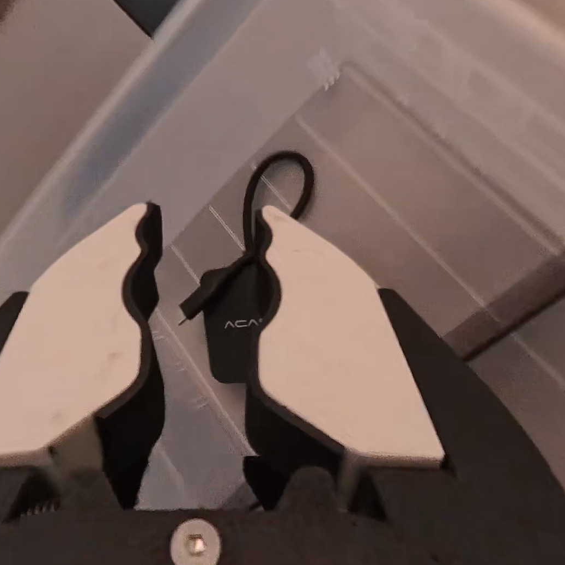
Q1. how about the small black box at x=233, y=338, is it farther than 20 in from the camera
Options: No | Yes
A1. No

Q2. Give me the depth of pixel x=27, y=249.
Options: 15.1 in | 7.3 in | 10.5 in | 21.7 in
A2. 7.3 in

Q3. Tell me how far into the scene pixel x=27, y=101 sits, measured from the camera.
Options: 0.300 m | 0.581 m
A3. 0.300 m

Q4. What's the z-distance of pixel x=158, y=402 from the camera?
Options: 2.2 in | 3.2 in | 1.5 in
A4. 3.2 in

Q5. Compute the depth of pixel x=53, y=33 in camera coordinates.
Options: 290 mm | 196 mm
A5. 290 mm

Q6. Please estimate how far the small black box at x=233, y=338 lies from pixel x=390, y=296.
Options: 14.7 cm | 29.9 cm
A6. 14.7 cm

